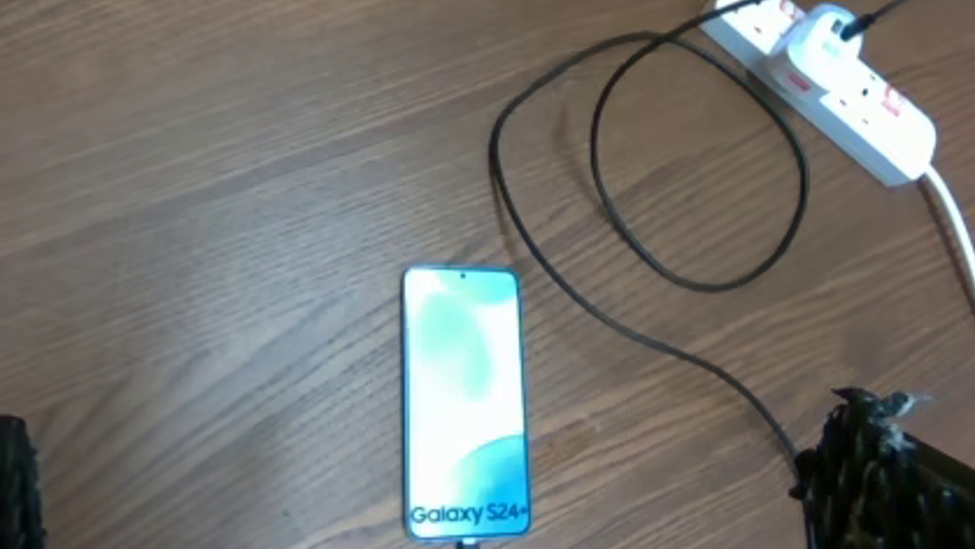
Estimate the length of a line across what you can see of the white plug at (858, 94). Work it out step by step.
Actual span ≈ 18.0 cm
Edge pixels: (756, 4), (932, 158)
Span in pixels = √((932 − 756)² + (158 − 4)²) = 234 px
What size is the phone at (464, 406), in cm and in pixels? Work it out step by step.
Actual span ≈ 15.6 cm
Edge pixels: (460, 269), (468, 537)
Span in pixels = √((468 − 460)² + (537 − 269)²) = 268 px
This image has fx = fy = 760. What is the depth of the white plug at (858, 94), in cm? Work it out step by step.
Depth = focal length × actual span ÷ span in pixels = 760 × 18.0 ÷ 234 = 58.5 cm
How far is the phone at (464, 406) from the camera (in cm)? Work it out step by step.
Depth = focal length × actual span ÷ span in pixels = 760 × 15.6 ÷ 268 = 44.2 cm
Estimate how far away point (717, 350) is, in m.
0.517
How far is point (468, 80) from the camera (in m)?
0.529
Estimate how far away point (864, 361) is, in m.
0.543
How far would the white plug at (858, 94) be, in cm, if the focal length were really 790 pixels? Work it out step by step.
Depth = focal length × actual span ÷ span in pixels = 790 × 18.0 ÷ 234 = 60.8 cm
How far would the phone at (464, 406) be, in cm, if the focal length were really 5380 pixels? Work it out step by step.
Depth = focal length × actual span ÷ span in pixels = 5380 × 15.6 ÷ 268 = 313.2 cm
